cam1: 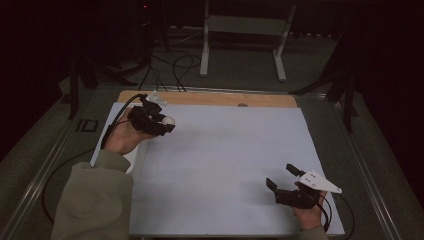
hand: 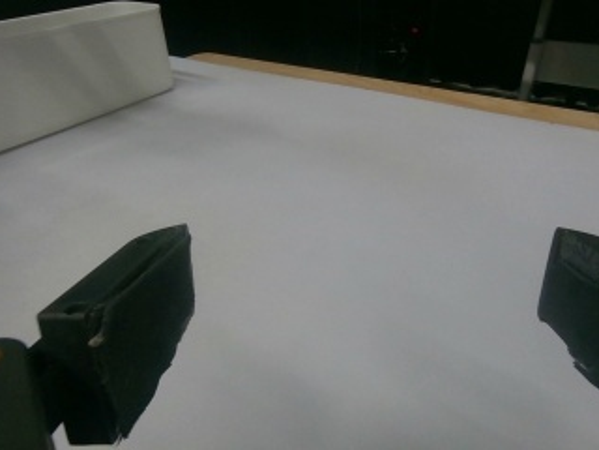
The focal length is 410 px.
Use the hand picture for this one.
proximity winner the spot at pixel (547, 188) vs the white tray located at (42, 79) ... the spot at pixel (547, 188)
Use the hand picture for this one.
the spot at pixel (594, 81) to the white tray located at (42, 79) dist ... 67.6 in
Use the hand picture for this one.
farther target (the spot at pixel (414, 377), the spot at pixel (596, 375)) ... the spot at pixel (414, 377)
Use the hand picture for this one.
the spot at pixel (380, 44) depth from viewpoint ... 67.2 in
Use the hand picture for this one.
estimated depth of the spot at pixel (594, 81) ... 55.8 in
